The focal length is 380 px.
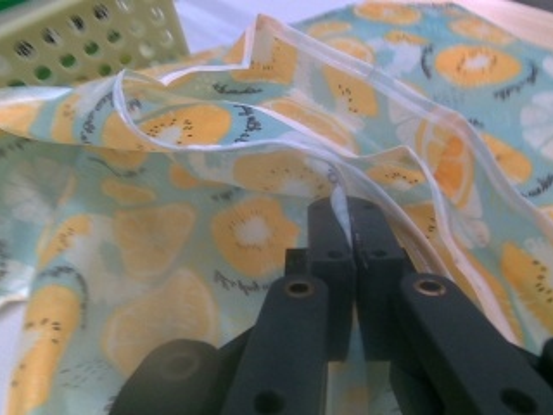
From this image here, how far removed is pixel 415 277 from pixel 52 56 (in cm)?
23.5

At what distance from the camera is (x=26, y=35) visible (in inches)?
8.16

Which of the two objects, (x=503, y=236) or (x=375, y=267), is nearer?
(x=375, y=267)

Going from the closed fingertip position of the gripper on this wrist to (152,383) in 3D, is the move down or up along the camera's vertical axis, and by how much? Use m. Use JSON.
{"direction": "down", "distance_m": 0.018}

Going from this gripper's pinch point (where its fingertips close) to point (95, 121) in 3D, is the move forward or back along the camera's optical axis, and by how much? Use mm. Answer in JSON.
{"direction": "forward", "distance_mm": 31}

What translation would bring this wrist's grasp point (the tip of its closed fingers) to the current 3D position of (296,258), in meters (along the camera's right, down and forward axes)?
(-0.013, 0.005, -0.024)

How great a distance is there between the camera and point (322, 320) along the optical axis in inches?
2.41

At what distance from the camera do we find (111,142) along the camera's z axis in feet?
0.463

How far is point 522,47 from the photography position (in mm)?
229

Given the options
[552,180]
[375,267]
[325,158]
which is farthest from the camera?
[552,180]

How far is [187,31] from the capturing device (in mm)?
316

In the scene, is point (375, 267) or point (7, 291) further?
point (7, 291)

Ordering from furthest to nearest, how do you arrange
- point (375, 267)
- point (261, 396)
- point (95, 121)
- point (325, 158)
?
point (95, 121) → point (325, 158) → point (375, 267) → point (261, 396)

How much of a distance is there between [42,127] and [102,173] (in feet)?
0.090

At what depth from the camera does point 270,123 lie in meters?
0.136

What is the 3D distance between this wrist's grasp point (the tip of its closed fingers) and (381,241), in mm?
29

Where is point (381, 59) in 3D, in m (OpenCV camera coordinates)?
(0.069, -0.097, 0.242)

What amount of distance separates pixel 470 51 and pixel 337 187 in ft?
0.596

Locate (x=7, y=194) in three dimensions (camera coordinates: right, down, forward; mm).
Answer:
(-127, -6, 189)

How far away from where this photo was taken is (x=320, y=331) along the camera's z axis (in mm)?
59

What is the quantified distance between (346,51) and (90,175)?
0.582 ft

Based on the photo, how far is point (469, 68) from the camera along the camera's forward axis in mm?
220

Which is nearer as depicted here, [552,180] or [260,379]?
[260,379]

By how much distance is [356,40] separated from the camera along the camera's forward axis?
257 millimetres

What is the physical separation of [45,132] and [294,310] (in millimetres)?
137

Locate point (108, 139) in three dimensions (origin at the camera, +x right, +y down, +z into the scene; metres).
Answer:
(-0.061, -0.025, 0.141)

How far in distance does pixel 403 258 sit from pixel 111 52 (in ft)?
0.768
